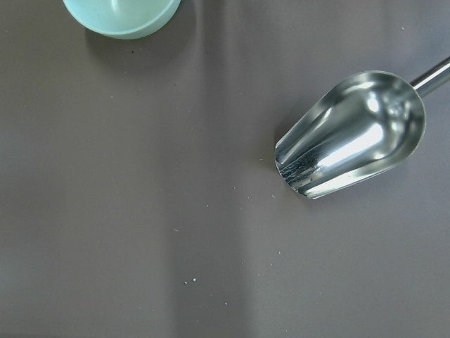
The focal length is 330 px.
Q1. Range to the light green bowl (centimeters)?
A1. 37.7

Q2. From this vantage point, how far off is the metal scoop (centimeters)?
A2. 32.2

